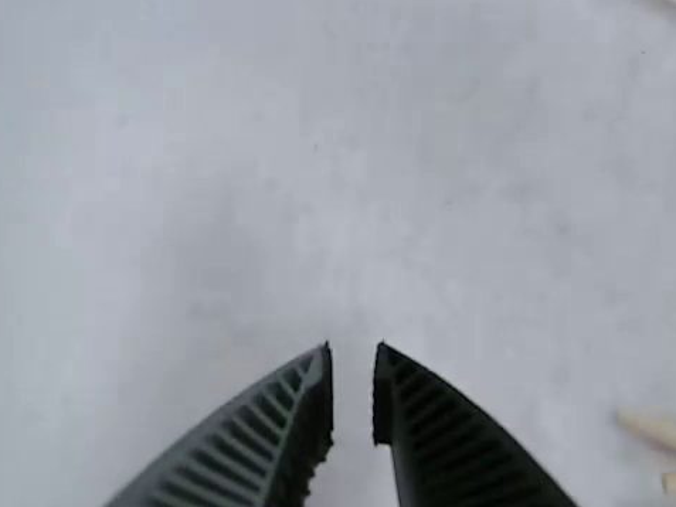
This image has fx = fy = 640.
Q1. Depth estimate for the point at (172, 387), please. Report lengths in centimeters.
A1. 20.4 centimeters

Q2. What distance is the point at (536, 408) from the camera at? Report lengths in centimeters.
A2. 16.1 centimeters

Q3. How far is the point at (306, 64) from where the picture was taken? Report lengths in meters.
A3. 0.226 meters

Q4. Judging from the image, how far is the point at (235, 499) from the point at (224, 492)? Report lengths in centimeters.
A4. 0.2 centimeters

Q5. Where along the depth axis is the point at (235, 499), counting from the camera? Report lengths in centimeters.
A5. 9.0 centimeters

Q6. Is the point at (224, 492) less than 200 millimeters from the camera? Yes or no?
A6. Yes

